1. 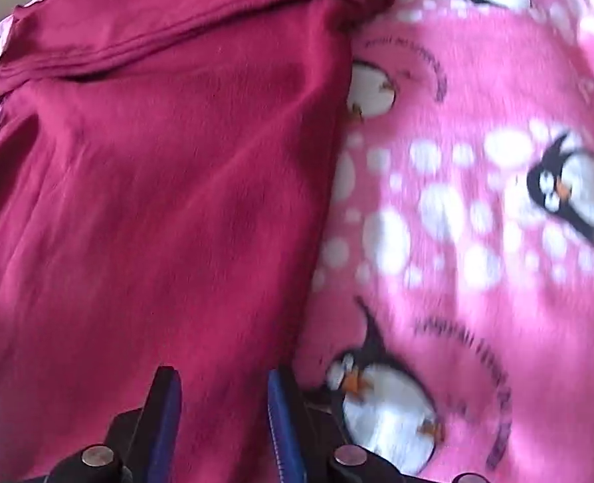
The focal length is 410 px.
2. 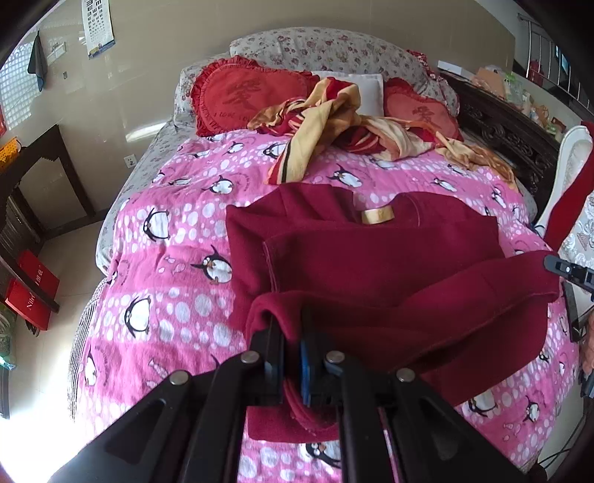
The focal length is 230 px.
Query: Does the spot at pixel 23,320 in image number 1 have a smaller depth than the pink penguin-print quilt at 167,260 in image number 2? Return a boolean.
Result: True
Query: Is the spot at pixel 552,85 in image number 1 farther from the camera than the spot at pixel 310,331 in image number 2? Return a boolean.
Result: True
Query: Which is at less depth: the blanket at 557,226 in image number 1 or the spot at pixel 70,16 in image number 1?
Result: The blanket at 557,226 in image number 1
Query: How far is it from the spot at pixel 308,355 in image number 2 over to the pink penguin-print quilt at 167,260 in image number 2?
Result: 24.8 cm
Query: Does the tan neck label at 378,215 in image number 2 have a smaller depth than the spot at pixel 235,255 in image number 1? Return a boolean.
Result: False
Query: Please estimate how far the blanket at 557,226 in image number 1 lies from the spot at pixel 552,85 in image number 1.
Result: 6.8 cm
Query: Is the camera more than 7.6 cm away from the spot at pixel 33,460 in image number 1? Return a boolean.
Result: True
